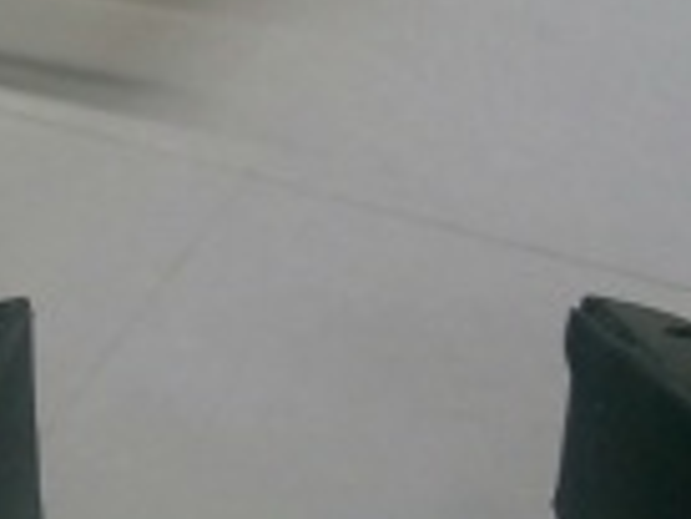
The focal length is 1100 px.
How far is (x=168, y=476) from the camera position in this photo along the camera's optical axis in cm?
16.0

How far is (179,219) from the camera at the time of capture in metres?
0.20

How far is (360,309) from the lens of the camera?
0.588 ft

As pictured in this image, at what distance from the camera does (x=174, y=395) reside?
17.0 centimetres

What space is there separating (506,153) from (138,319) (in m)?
0.07

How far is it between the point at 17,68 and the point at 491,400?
0.441 ft

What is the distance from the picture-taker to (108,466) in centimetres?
16.2

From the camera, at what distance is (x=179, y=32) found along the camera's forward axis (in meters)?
0.24

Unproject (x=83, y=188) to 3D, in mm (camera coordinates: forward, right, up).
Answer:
(207, -51, 14)

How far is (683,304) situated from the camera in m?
0.17

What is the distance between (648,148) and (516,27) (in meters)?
0.04

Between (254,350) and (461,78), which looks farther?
(461,78)

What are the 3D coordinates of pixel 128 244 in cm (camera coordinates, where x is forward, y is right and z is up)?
(19.5, -3.9, 0.3)

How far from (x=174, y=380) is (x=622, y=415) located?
0.09 meters

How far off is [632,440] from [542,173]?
110 millimetres

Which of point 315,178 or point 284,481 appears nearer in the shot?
point 284,481

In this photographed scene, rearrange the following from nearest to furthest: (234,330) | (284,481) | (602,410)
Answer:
(602,410) < (284,481) < (234,330)

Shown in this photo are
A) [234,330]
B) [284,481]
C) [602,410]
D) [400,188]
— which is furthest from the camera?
[400,188]

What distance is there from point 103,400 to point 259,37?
0.319 ft

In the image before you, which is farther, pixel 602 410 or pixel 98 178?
pixel 98 178

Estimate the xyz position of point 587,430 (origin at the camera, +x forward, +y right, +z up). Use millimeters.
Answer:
(100, 21, -15)

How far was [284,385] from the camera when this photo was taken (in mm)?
170

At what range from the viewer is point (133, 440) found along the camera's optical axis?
165mm
